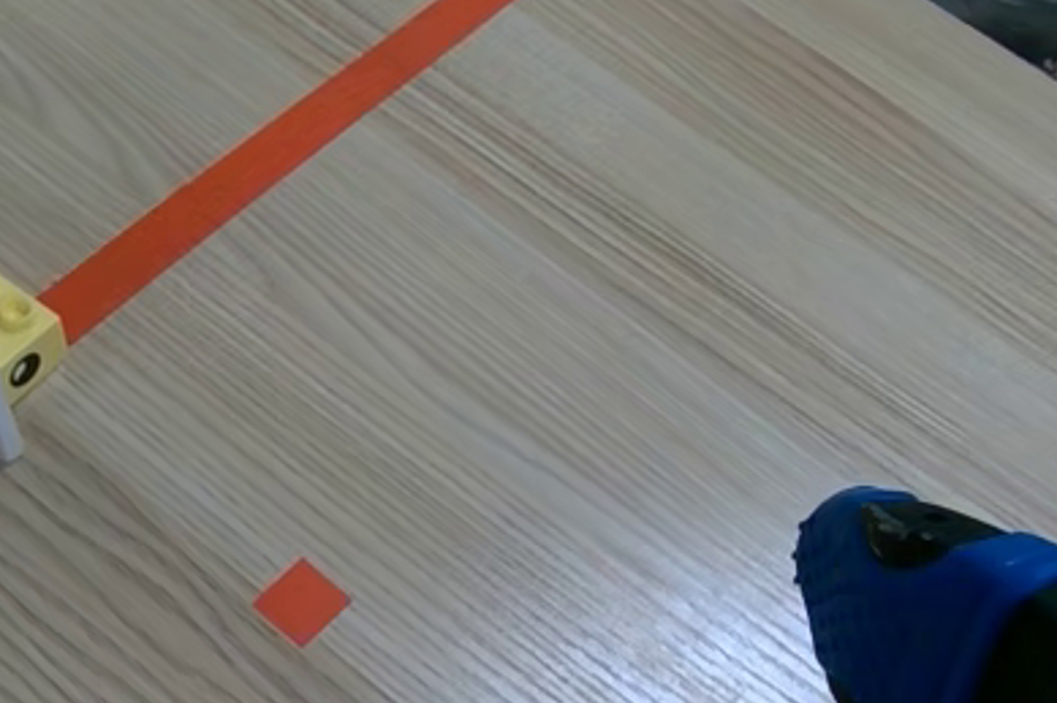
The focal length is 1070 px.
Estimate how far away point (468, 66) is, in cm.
41.1
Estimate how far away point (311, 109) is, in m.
0.388
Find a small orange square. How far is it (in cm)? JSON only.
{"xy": [300, 603], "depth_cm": 30.7}
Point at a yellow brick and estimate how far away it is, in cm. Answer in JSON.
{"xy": [23, 332], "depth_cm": 30.0}
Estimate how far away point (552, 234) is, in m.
0.383
